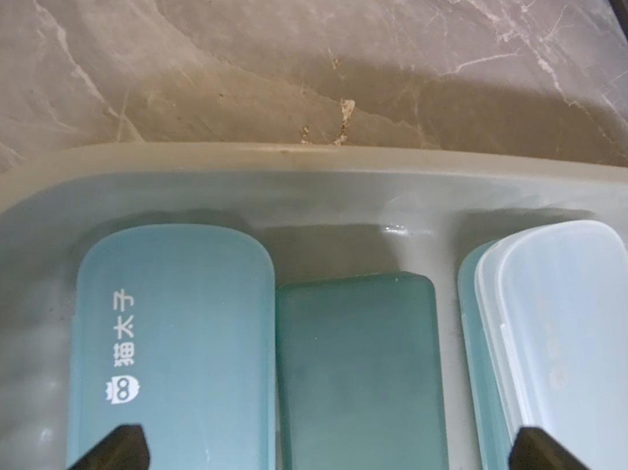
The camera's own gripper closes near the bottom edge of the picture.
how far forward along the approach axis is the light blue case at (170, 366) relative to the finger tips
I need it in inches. 1.8 inches
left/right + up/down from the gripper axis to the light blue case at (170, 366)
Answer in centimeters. 5.7 centimeters to the left, then 2.0 centimeters down
